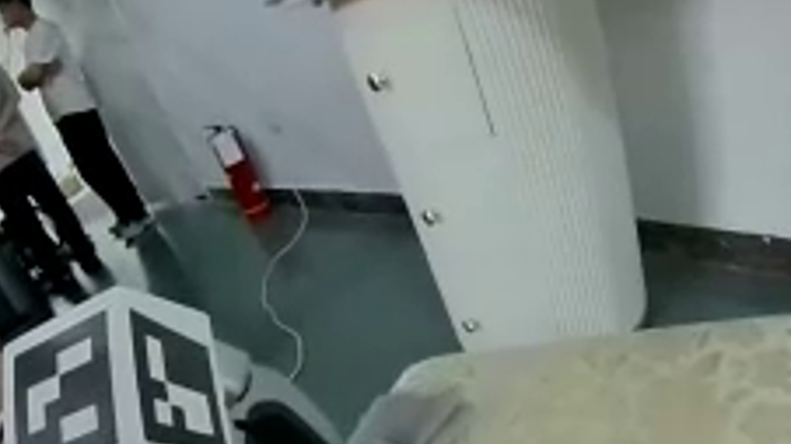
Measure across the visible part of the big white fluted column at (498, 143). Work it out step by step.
True span ≈ 34.7 cm
Edges: (397, 169), (615, 115)
Span in pixels = √((615 − 397)² + (169 − 115)²) = 225 px
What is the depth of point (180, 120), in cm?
282.7
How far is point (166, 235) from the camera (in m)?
2.84
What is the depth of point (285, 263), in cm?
193.0
